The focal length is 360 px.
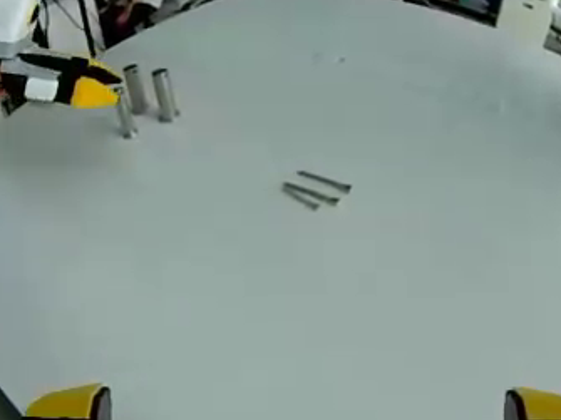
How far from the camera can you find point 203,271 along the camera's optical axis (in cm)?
25.6

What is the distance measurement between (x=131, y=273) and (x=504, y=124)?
47.6cm

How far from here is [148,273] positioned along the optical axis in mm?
256

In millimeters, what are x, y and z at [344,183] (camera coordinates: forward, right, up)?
(320, 58, 25)

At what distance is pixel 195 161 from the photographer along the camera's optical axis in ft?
1.142

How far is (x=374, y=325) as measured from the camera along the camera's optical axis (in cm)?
22.2

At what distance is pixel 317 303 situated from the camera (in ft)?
0.775

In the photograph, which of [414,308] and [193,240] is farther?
[193,240]

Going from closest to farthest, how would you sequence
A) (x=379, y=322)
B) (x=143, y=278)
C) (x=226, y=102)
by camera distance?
(x=379, y=322)
(x=143, y=278)
(x=226, y=102)

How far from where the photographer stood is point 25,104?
50.0 cm

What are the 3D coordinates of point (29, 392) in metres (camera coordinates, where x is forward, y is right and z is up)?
(0.183, -0.184, -0.127)

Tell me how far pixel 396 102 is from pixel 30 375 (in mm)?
481

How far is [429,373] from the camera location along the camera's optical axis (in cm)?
19.6

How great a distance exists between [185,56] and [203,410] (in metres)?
0.548

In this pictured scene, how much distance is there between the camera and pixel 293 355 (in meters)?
0.210

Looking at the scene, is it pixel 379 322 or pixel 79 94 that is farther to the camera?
pixel 79 94

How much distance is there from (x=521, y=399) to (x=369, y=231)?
22.1 cm

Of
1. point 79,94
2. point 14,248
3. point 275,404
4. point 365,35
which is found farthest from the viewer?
point 365,35

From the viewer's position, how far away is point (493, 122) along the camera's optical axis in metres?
0.405

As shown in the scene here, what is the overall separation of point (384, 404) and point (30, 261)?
0.312 metres

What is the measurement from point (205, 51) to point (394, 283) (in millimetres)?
510

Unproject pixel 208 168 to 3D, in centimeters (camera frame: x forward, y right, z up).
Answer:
(33.8, -7.0, 4.1)
